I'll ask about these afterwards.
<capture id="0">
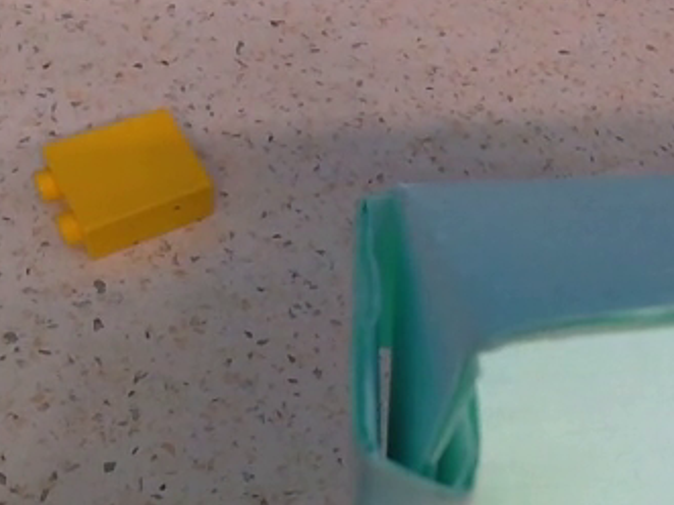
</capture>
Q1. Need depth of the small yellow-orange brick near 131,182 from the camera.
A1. Close to 22.2 cm.

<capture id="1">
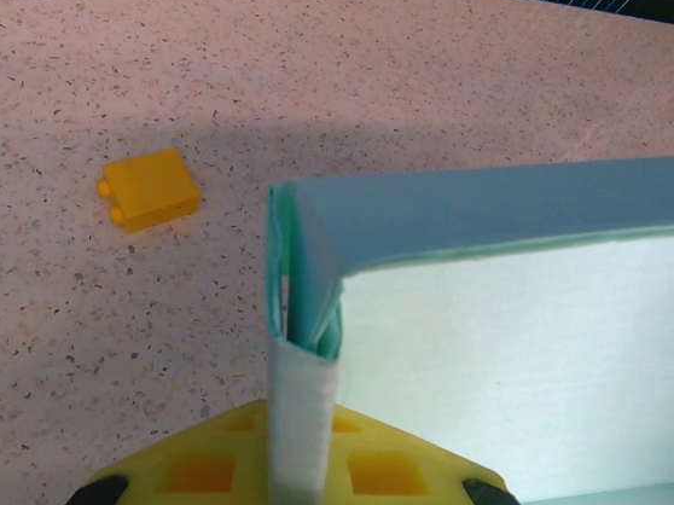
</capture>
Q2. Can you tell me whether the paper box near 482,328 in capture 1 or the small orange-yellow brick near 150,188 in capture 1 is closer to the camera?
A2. The paper box sits closer.

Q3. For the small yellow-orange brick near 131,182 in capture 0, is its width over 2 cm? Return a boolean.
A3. true

